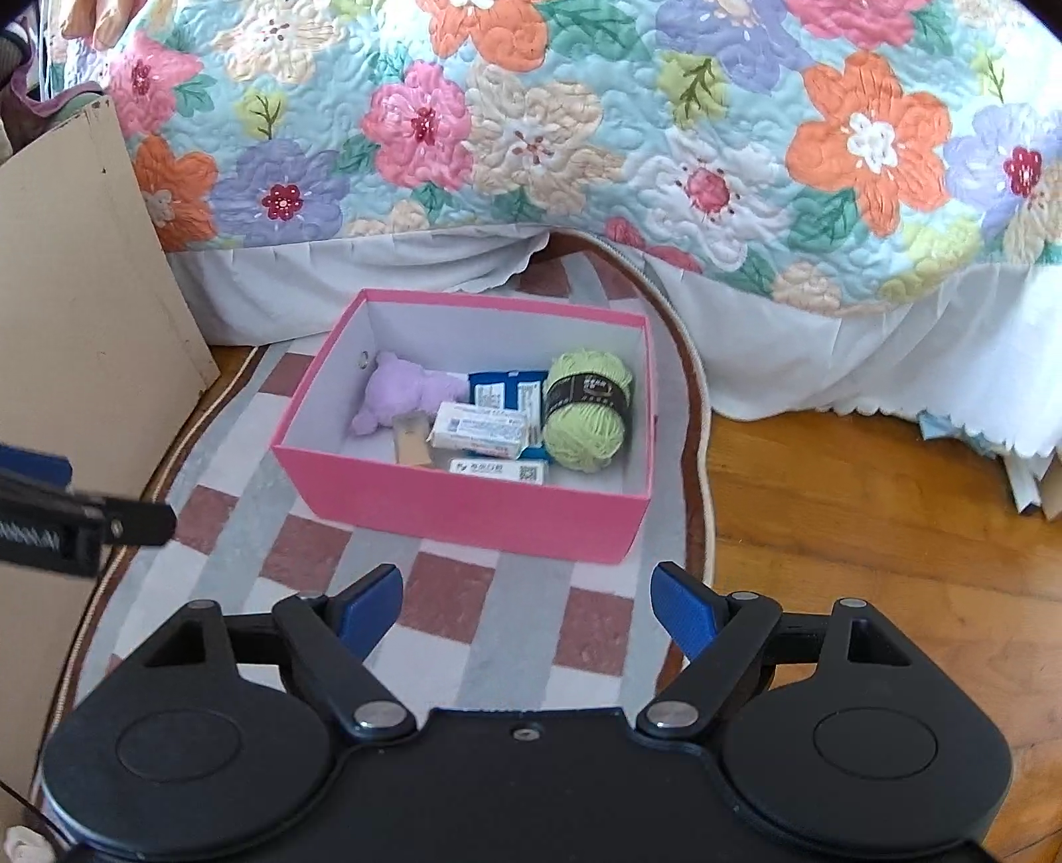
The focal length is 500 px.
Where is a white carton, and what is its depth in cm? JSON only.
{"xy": [482, 430], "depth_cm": 41.8}
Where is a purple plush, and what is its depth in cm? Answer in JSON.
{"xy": [400, 399], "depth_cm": 46.0}
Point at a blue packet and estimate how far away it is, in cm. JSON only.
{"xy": [502, 390], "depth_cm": 48.6}
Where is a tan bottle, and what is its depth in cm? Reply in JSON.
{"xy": [411, 447], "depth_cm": 42.9}
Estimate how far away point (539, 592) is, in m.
0.379
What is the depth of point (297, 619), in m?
0.081
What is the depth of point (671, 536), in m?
0.414
